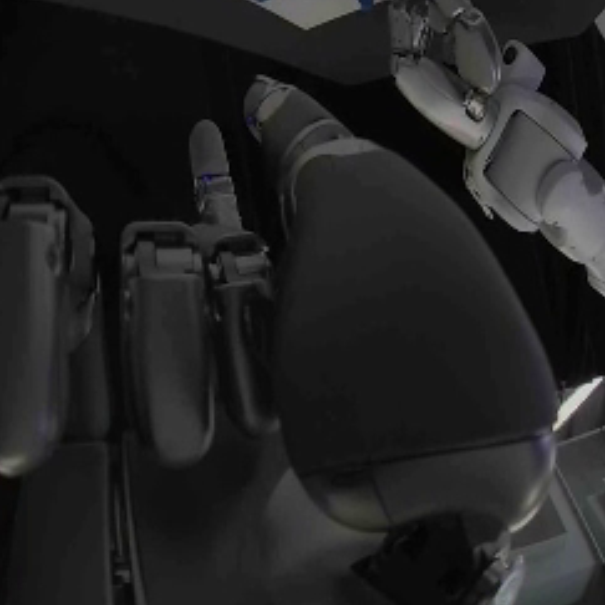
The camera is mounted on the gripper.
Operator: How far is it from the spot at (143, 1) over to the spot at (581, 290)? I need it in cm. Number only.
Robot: 153.5
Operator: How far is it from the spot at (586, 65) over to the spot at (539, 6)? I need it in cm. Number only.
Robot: 105.9
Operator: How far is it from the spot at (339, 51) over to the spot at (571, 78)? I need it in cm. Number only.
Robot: 117.5
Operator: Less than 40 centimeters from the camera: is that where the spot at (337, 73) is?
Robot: No.
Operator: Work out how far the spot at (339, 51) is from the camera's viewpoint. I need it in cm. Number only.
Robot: 52.8
